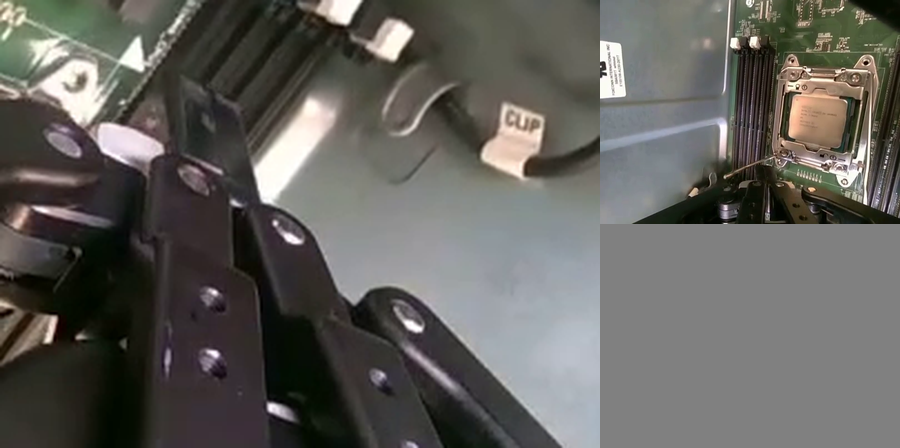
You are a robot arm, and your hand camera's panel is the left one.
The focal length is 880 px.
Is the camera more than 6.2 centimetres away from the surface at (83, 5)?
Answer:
yep
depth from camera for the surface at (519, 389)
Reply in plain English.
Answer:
Relative to the camera, the surface at (519, 389) sits at a depth of 17.9 centimetres.
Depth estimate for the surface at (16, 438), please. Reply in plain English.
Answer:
The estimated depth of the surface at (16, 438) from the camera is 7.1 centimetres.
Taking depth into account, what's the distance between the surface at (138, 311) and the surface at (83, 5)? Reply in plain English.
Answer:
The distance separating the surface at (138, 311) and the surface at (83, 5) is roughly 8.1 centimetres.
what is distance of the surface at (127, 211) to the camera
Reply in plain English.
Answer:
The surface at (127, 211) is at a depth of 11.3 centimetres.
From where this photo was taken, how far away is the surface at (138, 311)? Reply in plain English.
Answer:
The surface at (138, 311) lies at roughly 8.9 centimetres from the camera.
